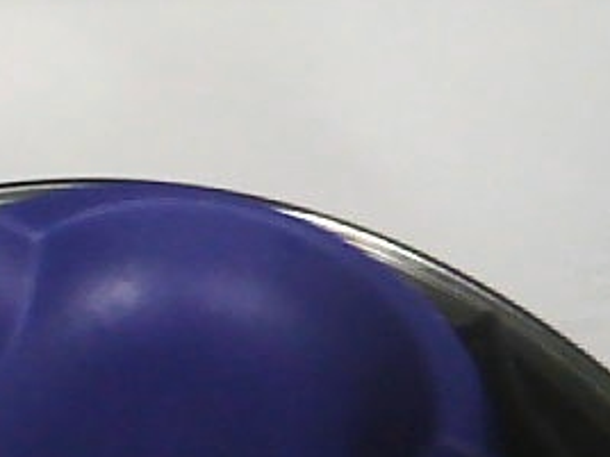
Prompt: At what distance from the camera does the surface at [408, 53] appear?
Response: 45.6 cm

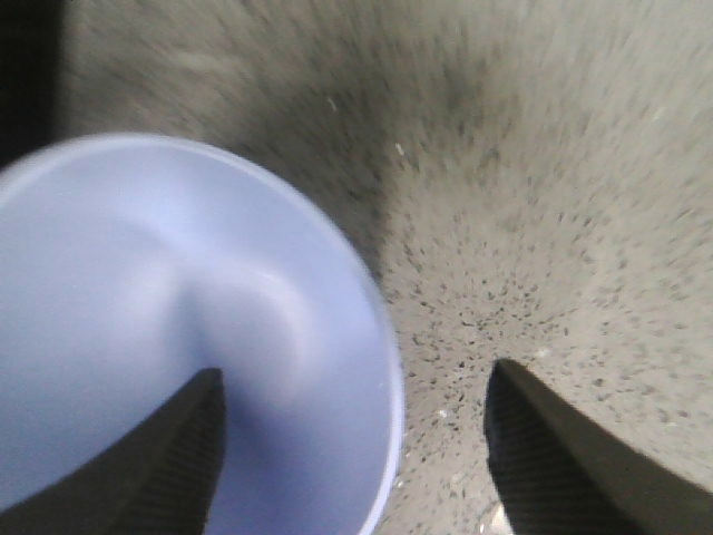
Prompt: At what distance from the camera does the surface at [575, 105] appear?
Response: 21.1 cm

